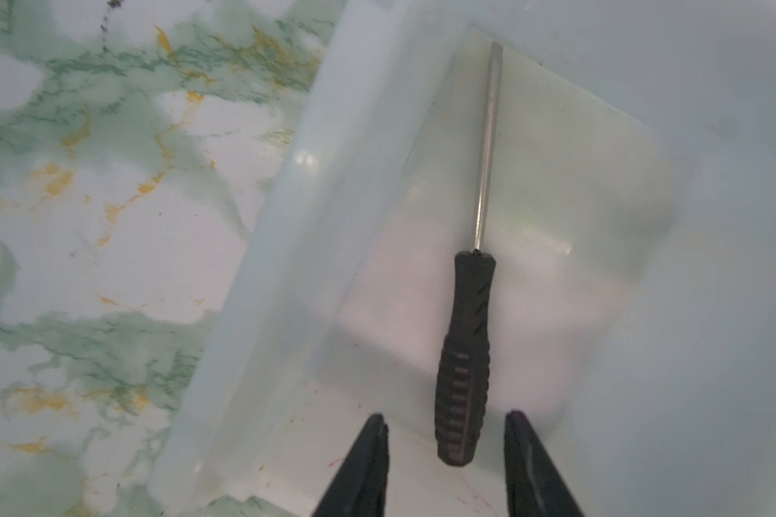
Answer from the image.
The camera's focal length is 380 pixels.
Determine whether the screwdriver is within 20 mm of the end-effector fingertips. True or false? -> False
